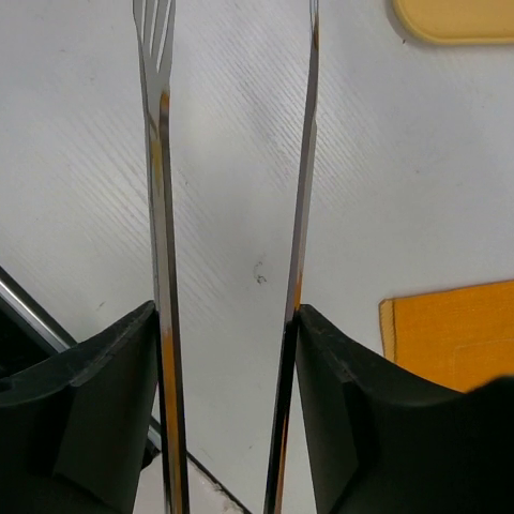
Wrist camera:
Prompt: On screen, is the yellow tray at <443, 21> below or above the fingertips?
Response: above

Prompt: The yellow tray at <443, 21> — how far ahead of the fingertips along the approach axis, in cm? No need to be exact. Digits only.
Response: 20

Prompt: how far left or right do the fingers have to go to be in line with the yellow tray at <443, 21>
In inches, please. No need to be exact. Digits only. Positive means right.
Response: 5

